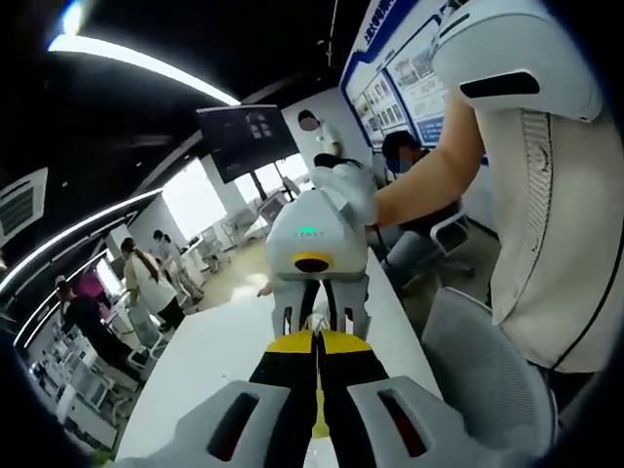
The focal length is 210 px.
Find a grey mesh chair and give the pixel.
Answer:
[484,375]

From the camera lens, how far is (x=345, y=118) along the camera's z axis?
4.086 m

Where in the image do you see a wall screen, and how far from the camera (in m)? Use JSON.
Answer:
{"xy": [249, 139], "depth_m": 0.852}

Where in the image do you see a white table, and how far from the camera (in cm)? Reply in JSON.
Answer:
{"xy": [210, 361], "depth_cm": 60.6}

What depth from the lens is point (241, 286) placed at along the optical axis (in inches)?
121.28

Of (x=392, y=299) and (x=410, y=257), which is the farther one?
(x=410, y=257)

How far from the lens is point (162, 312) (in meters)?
1.597

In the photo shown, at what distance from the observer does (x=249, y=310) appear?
2.737ft

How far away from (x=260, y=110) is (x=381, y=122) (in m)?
2.571

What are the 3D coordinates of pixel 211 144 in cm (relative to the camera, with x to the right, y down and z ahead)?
(-41.1, -35.0, 68.1)

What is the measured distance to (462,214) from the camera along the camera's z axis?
0.969 metres

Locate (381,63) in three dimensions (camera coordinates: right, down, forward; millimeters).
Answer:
(767, -1983, 1704)

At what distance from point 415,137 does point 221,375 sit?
2.706 meters

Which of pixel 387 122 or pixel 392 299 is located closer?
pixel 392 299

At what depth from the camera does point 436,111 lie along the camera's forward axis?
1.391 metres

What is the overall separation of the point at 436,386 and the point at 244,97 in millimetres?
4247

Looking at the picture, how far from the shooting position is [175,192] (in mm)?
4639

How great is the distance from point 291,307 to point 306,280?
2.9cm

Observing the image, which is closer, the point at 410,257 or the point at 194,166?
the point at 410,257

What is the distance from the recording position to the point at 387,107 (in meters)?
2.326
